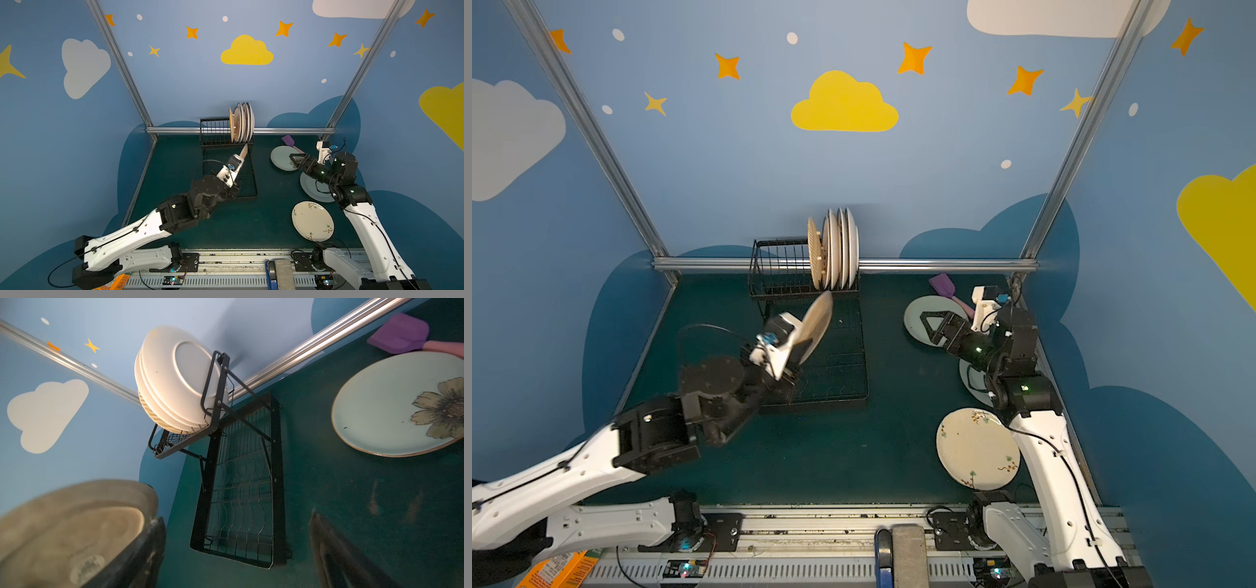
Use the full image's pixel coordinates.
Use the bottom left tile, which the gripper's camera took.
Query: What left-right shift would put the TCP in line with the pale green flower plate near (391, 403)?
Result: That's 30.5 centimeters right.
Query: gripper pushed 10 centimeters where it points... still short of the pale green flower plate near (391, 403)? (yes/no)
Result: Yes.
